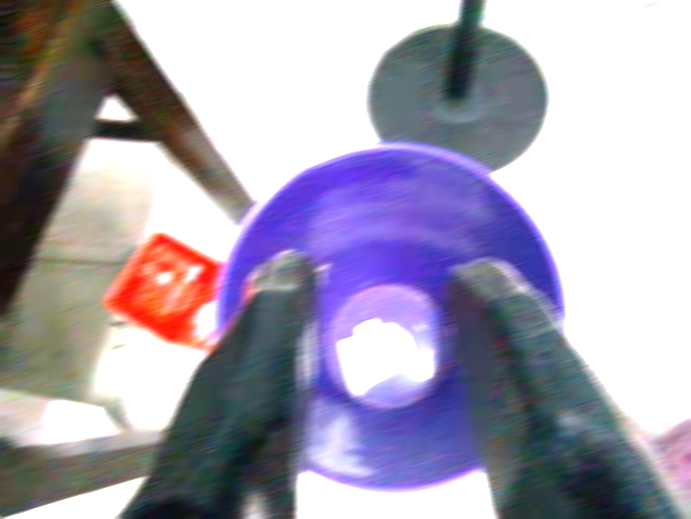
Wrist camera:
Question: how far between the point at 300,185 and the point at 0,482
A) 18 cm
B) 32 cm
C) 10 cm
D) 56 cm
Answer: B

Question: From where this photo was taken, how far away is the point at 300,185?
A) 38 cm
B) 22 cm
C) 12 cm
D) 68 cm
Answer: A

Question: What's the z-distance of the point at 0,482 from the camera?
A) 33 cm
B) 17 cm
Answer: A

